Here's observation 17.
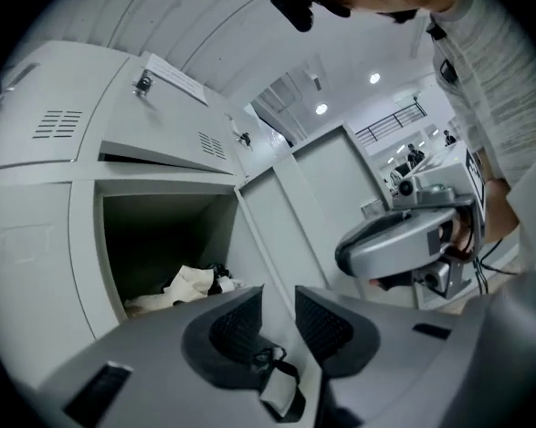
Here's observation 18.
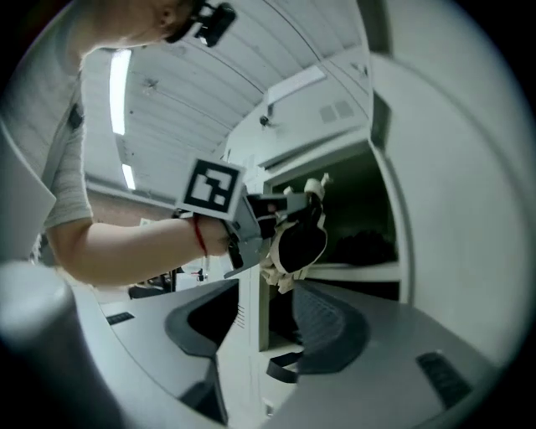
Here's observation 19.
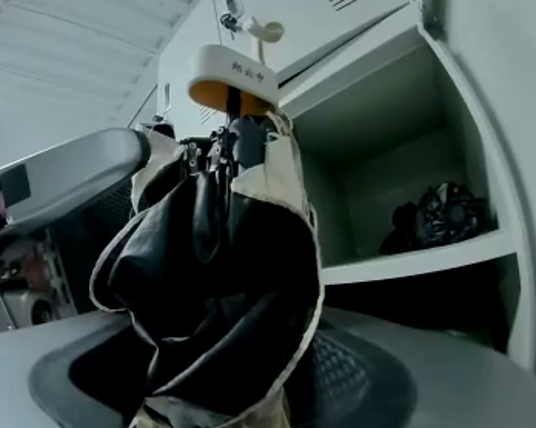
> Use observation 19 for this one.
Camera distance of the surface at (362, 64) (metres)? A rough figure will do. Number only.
0.23
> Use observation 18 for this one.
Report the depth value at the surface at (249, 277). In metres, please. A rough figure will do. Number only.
0.27
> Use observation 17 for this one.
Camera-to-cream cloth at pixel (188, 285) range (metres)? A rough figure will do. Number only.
0.18
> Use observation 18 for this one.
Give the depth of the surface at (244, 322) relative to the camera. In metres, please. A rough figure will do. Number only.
0.25
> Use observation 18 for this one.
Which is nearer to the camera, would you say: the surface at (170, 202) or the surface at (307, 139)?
surface at (307, 139)
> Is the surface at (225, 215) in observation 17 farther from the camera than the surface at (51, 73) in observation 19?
No.
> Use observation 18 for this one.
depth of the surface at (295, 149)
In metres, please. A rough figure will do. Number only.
0.24
